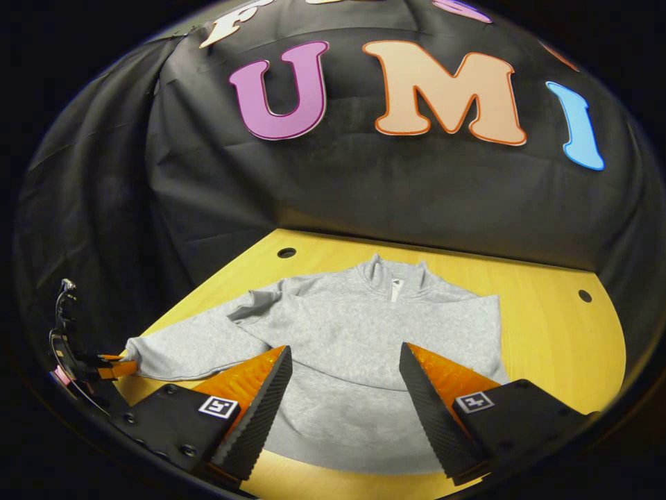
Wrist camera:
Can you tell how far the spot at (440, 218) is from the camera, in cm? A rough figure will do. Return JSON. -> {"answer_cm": 48}
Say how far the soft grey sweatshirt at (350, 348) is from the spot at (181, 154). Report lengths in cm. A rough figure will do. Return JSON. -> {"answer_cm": 73}
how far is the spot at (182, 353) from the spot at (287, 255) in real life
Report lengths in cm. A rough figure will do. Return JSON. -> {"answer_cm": 39}
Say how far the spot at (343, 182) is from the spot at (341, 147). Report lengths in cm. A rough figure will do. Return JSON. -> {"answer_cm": 10}
